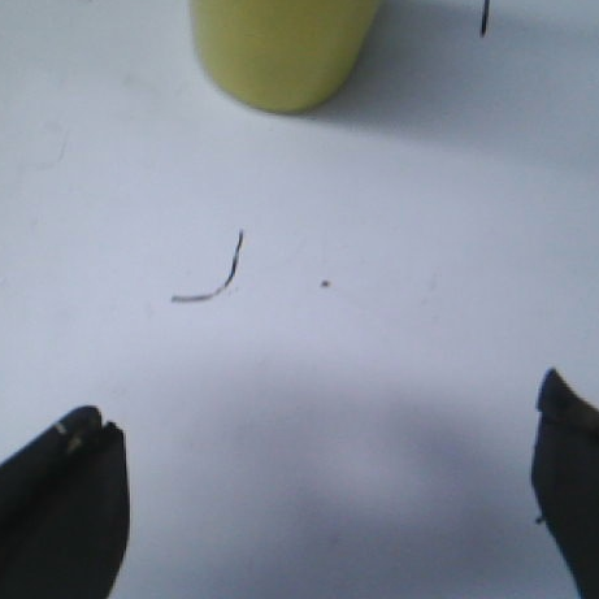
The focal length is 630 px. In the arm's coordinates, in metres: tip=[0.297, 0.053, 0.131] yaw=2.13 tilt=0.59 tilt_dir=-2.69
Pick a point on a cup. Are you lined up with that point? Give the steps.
Cup: at (278, 39)
Where the gripper would land: (302, 433)
Offset right in the picture ~ -0.006 m
Offset up in the picture ~ 0.120 m
Picture right, in the arm's axes = (cos(yaw), sin(yaw)) = (cos(2.13), sin(2.13)) = (-0.531, 0.848)
Picture up, in the arm's axes = (-sin(yaw), cos(yaw)) = (-0.848, -0.531)
Move = offset right * picture right + offset up * picture up = -0.006 * (-0.531, 0.848) + 0.120 * (-0.848, -0.531) = (-0.099, -0.069) m
New position = tip + move = (0.297, 0.053) + (-0.099, -0.069) = (0.198, -0.016) m
Distance to move = sqrt((-0.099)**2 + (-0.069)**2) = 0.121 m
Lined up (within 0.02 m)? 0.121 >= 0.02, so no
